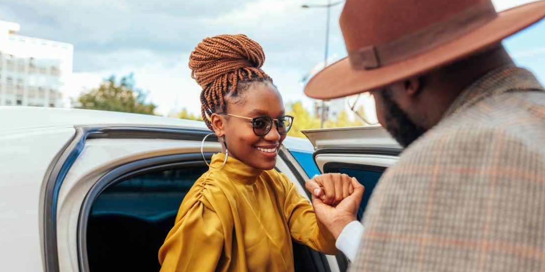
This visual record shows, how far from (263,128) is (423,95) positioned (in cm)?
103

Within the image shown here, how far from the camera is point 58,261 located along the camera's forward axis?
57.6 inches

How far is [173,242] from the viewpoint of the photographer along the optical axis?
1.73 meters

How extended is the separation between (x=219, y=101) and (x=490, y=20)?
130 cm

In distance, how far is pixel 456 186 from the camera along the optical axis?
2.80 ft

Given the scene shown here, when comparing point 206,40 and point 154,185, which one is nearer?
point 206,40

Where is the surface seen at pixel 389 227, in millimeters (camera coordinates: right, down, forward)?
(216, 170, 905)

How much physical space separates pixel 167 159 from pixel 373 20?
1334 mm

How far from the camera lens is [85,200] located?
1671 mm

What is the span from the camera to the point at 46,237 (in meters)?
1.45

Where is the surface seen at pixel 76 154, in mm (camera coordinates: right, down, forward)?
(-679, 65, 1713)

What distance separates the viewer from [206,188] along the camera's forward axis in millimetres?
1899

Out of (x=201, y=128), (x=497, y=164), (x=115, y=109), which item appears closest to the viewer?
(x=497, y=164)

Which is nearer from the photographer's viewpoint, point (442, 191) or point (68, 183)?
point (442, 191)

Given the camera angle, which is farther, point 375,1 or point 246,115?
point 246,115

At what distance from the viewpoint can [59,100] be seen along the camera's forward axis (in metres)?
74.0

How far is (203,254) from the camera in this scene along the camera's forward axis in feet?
5.63

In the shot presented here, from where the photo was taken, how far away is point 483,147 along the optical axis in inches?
33.7

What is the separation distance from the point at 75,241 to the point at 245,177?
0.73m

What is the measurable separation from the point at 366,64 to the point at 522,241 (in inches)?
21.9

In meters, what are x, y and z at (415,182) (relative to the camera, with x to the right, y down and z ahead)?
(0.26, 0.08, 0.89)

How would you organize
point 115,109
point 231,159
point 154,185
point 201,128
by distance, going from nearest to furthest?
point 231,159 → point 201,128 → point 154,185 → point 115,109

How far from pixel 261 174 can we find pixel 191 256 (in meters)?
0.62
